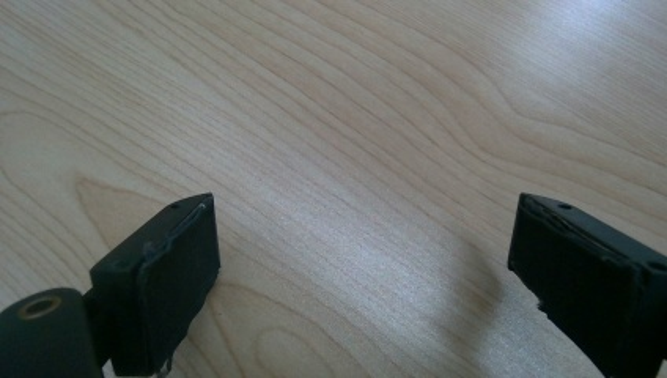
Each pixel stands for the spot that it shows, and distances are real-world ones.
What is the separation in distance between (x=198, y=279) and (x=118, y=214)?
0.051 m

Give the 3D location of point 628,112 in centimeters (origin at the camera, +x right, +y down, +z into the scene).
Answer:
(12.1, -3.1, 13.9)

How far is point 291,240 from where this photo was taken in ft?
0.354

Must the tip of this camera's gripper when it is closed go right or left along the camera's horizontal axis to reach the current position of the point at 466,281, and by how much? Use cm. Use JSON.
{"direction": "right", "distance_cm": 3.3}

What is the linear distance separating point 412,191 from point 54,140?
12.5 cm

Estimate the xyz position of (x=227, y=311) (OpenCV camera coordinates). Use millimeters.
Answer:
(-30, 35, 98)

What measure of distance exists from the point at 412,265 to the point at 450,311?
0.017 m

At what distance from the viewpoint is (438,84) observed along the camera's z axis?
0.139 m

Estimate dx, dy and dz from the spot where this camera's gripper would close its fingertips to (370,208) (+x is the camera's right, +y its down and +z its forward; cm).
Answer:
(0.4, 0.0, 0.2)

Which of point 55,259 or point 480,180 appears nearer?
point 55,259

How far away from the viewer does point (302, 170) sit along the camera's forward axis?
0.388ft

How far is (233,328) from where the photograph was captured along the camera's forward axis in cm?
9.6

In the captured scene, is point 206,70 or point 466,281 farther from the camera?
point 206,70

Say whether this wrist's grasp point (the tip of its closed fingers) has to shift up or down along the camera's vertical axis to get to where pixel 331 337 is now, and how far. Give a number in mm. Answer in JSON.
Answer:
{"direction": "down", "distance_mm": 36}

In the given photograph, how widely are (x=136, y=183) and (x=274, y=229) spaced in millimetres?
49

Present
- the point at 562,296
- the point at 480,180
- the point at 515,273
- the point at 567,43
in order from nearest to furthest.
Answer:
the point at 562,296, the point at 515,273, the point at 480,180, the point at 567,43

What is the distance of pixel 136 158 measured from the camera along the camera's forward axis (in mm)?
116

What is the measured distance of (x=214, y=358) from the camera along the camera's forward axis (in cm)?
9.3

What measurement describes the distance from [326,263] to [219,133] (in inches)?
2.38

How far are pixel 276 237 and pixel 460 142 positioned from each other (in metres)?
0.075

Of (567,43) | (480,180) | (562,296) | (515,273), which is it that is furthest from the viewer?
(567,43)

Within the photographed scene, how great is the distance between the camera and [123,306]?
2.20 inches

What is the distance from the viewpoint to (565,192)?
4.77 inches

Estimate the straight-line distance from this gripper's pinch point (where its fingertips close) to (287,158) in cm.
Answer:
3.1

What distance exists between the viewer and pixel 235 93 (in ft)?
0.428

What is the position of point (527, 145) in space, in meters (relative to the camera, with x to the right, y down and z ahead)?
(0.074, -0.016, 0.129)

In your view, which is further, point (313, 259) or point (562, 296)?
point (313, 259)
